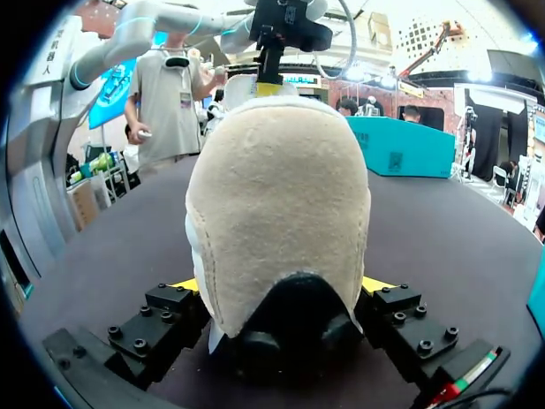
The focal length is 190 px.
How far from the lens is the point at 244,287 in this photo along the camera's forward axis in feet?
0.200

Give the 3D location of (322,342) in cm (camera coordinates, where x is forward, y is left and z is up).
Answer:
(5.8, -2.0, -5.6)

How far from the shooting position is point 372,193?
289 mm

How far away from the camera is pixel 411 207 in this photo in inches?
9.27

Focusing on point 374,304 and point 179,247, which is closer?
point 374,304

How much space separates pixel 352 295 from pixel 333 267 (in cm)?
2.1

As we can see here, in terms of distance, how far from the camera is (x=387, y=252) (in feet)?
0.511

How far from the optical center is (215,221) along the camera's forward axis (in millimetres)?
62

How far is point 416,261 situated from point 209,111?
10.380 ft

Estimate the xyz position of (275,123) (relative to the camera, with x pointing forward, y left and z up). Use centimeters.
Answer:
(6.0, -0.1, 2.8)

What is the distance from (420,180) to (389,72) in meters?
6.842

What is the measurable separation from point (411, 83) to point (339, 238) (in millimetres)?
7249

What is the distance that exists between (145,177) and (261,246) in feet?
3.234

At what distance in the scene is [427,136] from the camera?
1.085 ft

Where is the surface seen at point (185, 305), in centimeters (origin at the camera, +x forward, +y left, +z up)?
(6.9, 4.0, -4.5)

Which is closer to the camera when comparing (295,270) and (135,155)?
(295,270)

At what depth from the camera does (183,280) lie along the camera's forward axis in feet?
0.460

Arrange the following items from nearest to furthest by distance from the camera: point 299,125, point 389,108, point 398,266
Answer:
point 299,125 < point 398,266 < point 389,108

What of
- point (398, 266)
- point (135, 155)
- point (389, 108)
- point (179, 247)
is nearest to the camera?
point (398, 266)

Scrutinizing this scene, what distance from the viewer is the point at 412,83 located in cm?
389.3

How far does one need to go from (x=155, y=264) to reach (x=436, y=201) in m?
0.440

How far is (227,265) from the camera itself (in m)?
0.062

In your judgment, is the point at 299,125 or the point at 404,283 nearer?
the point at 299,125
